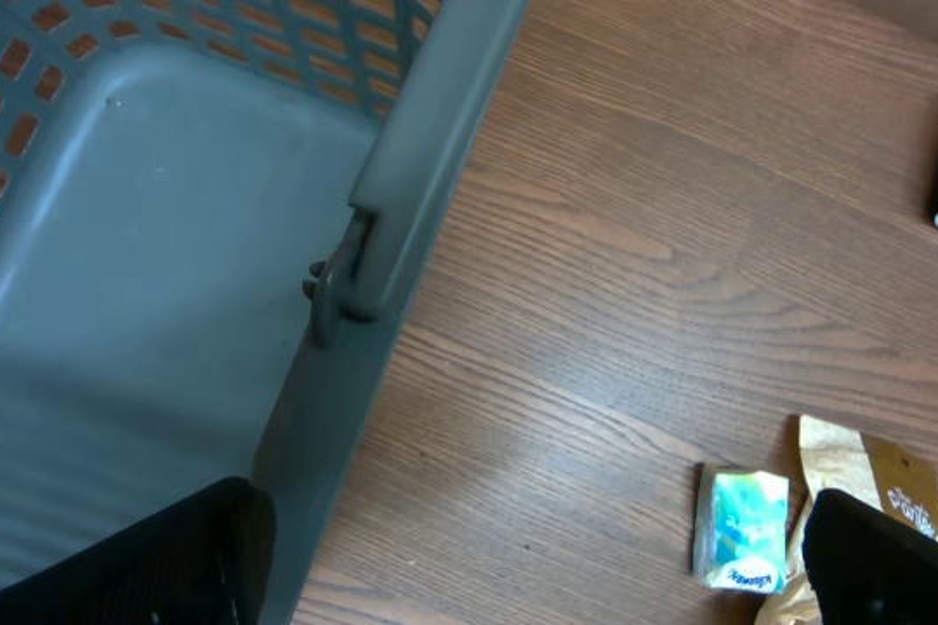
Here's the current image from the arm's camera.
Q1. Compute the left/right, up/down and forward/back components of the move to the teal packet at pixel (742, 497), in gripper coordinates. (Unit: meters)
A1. 0.132 to the right / 0.187 down / 0.197 forward

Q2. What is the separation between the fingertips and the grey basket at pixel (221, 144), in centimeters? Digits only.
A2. 34.9

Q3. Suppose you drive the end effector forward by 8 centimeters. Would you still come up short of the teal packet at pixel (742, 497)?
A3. yep

